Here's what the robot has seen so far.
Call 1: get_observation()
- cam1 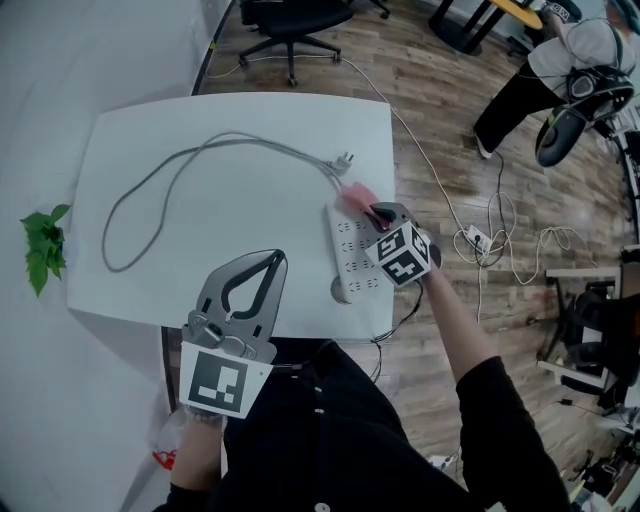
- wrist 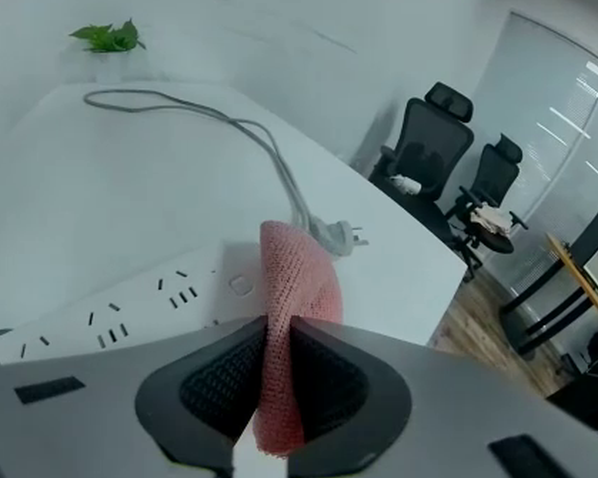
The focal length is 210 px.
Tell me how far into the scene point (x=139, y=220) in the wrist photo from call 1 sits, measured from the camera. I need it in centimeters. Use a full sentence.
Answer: The depth of point (x=139, y=220) in the wrist photo from call 1 is 16.7 cm.
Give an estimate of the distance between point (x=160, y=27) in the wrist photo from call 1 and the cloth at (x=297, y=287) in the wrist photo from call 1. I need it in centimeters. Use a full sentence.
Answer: distance from point (x=160, y=27) in the wrist photo from call 1 to the cloth at (x=297, y=287) in the wrist photo from call 1 is roughly 83.1 cm
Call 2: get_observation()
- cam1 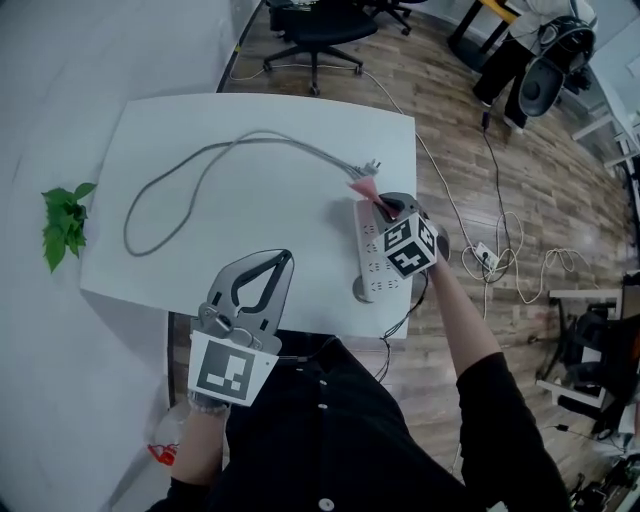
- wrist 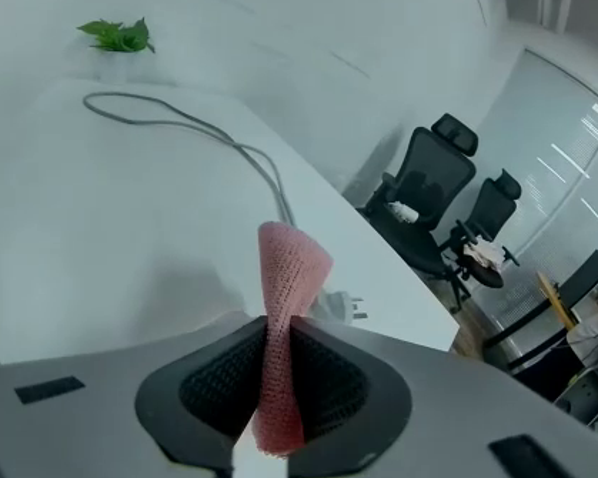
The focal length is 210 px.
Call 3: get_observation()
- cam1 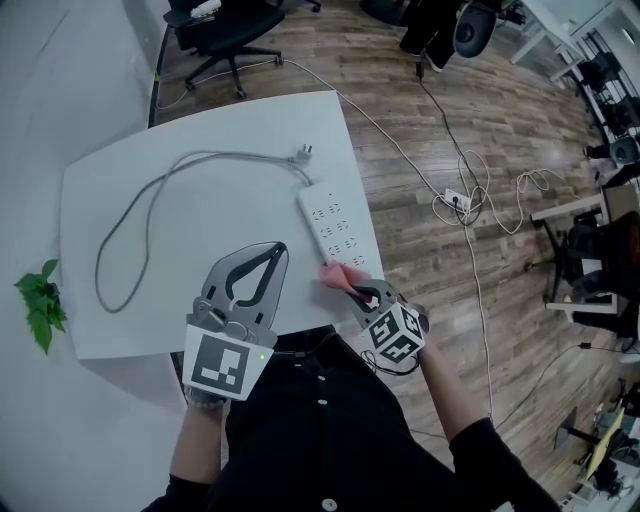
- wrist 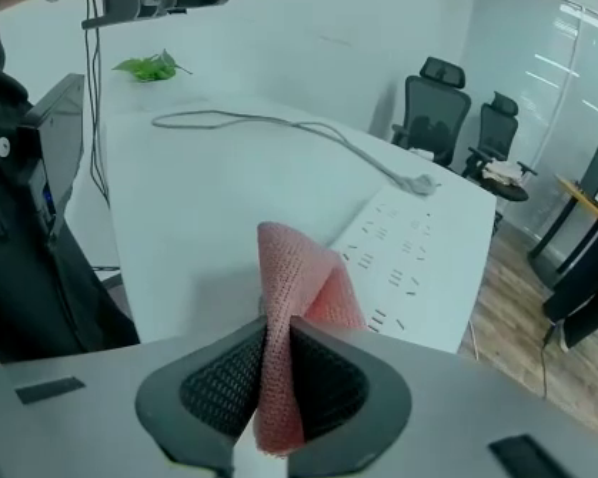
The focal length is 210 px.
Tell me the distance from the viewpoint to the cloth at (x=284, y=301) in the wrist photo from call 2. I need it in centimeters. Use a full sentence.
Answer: The photo places the cloth at (x=284, y=301) in the wrist photo from call 2 at a depth of 10.7 cm.
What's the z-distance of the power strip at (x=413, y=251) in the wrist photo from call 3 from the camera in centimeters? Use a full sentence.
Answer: Along the camera's viewing axis, the power strip at (x=413, y=251) in the wrist photo from call 3 is 18.3 cm out.
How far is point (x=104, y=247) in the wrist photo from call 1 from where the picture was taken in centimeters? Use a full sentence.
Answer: The range from the camera to point (x=104, y=247) in the wrist photo from call 1 is 13.7 cm.
